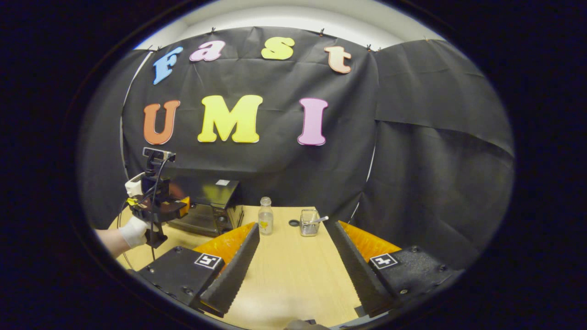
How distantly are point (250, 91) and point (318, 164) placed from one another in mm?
606

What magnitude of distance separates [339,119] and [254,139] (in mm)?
494

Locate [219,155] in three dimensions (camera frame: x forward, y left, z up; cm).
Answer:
(72.3, 40.2, 8.2)

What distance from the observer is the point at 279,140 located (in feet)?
2.50

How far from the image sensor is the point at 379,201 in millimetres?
753

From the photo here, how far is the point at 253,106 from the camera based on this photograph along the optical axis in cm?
69.5

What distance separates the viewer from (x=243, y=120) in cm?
70.5

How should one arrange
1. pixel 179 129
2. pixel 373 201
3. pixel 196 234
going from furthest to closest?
pixel 373 201
pixel 179 129
pixel 196 234

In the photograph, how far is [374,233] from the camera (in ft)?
2.40

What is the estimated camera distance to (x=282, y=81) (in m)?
0.68

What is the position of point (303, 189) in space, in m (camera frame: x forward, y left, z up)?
(0.855, -0.059, -0.134)

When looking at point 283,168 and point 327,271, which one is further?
point 283,168

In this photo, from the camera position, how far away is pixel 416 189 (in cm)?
51.5

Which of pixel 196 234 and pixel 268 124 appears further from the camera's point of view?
pixel 268 124

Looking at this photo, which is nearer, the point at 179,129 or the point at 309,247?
the point at 309,247

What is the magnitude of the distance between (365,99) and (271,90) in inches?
23.05

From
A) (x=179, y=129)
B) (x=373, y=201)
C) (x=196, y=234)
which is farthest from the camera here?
(x=373, y=201)

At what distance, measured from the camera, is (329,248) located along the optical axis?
476 millimetres

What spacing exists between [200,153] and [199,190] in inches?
12.60

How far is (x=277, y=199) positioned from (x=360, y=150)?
0.61m

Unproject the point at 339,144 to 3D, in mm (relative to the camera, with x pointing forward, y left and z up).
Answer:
(816, -264, 164)

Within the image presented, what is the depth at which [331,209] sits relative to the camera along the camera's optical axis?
3.036 ft

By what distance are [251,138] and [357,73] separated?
0.83 m
